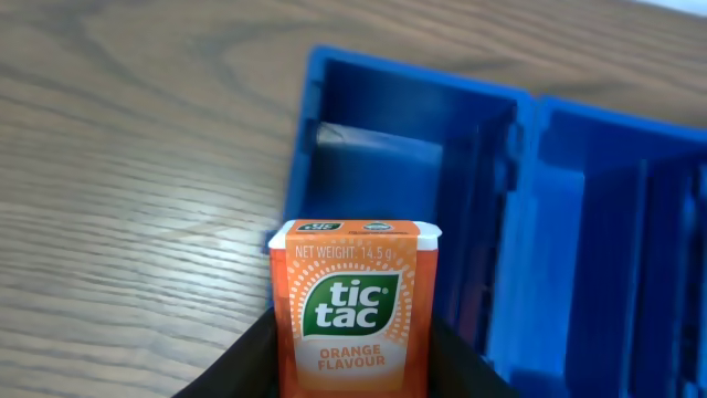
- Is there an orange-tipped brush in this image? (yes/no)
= no
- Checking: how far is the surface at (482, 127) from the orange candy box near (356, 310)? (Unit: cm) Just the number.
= 14
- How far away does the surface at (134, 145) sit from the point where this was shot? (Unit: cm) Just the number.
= 21
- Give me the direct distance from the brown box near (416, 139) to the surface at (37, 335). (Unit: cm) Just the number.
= no brown box in this image
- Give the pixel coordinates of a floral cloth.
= not visible
